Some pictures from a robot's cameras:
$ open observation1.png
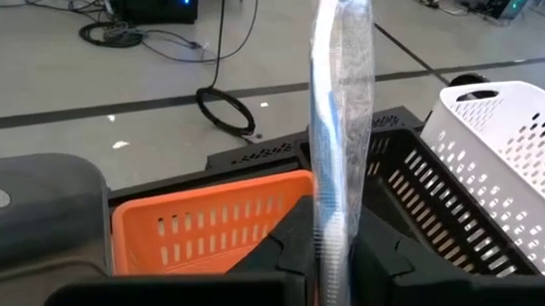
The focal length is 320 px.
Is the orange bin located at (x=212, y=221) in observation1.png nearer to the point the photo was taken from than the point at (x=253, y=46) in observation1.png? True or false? True.
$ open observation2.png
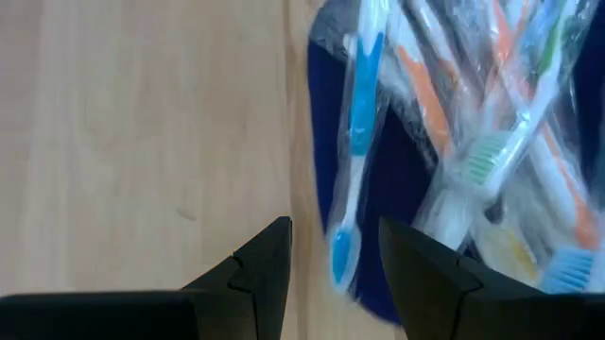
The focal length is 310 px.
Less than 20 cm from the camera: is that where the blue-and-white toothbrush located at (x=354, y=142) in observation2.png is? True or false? True.
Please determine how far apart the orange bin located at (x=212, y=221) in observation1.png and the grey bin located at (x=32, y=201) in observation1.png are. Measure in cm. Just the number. 8.5
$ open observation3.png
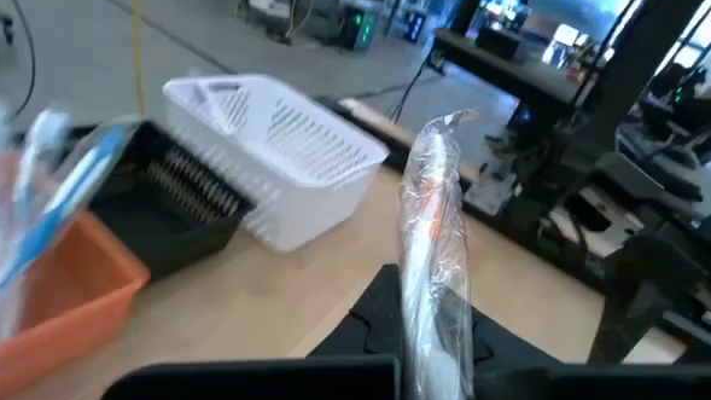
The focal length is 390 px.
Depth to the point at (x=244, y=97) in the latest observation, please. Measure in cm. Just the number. 46.2
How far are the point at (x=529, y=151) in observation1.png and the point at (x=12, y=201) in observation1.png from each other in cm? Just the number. 40.8
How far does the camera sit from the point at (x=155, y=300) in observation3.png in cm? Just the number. 28.3
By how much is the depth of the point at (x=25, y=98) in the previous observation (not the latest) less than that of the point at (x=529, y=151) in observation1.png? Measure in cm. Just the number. 14.0
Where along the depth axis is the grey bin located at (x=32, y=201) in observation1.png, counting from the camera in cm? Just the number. 15.6
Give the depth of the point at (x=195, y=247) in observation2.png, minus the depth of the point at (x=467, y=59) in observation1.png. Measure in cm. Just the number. -255.6
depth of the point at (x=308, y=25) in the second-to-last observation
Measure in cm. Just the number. 17.0
